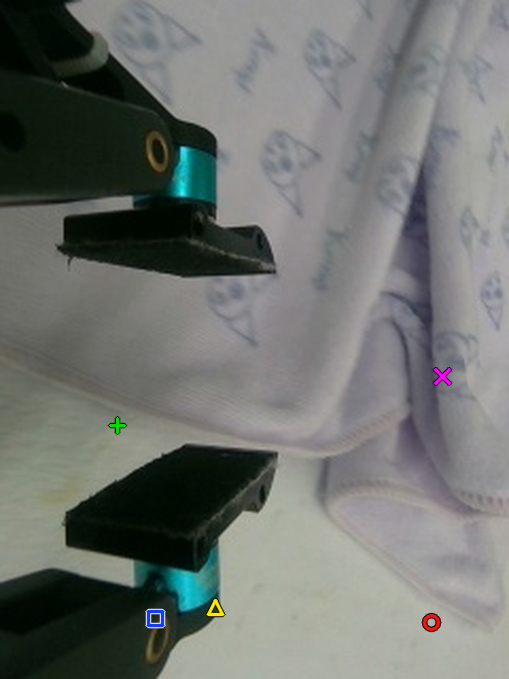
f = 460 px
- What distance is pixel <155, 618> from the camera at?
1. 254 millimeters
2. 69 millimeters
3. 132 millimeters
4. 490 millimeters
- 2
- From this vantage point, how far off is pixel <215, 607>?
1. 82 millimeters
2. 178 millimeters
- 1
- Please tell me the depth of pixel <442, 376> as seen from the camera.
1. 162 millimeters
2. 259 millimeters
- 1
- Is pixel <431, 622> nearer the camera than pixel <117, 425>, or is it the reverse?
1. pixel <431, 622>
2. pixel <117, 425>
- 2
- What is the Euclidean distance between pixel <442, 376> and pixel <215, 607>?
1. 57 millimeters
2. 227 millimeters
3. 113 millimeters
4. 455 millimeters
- 3
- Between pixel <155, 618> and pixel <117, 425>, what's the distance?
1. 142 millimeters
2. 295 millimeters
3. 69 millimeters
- 3
